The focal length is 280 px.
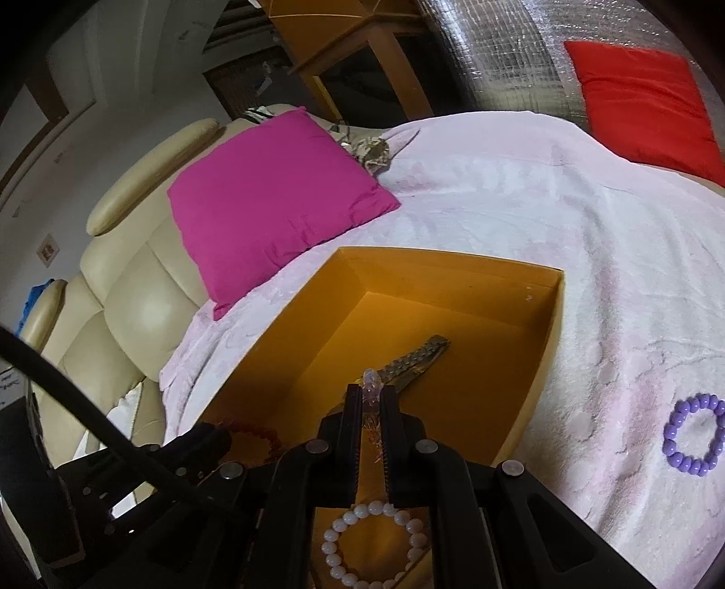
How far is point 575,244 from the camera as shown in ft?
0.682

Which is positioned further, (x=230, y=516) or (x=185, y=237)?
(x=185, y=237)

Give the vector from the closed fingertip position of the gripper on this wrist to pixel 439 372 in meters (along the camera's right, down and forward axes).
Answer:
(0.050, 0.001, 0.062)

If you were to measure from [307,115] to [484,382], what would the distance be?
0.652m

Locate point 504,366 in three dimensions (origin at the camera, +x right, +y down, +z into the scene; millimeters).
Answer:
(92, 32, 169)

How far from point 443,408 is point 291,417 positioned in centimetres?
13.4

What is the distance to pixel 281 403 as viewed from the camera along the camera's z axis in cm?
24.9

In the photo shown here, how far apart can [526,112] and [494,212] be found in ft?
1.069

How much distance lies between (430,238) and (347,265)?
0.115 metres

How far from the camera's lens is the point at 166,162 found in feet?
1.768

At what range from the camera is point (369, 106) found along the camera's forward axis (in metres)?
0.737

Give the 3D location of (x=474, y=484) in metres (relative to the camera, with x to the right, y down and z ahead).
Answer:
(0.030, 0.047, 0.065)

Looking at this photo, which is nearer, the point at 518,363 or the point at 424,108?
the point at 518,363

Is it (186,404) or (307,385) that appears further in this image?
(186,404)

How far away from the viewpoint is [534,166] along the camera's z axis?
1.060 feet

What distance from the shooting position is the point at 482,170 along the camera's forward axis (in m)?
0.387

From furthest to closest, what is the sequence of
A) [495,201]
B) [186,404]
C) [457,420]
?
1. [186,404]
2. [495,201]
3. [457,420]

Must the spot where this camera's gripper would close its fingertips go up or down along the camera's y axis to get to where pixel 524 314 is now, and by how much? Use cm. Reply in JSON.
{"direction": "up", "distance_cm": 4.0}

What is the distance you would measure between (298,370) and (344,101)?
97.1 cm

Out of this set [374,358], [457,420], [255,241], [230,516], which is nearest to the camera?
[230,516]

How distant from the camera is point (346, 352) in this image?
0.252 meters

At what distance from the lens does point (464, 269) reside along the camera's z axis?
0.179m

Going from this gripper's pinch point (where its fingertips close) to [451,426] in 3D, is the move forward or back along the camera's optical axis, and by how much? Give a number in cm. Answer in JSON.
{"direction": "forward", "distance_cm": 3.2}

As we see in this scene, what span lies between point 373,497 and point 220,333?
381mm

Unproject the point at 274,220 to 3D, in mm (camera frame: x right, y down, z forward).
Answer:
(-155, -166, 431)

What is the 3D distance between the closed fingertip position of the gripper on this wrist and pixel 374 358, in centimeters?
10.3

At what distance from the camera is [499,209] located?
0.313 metres
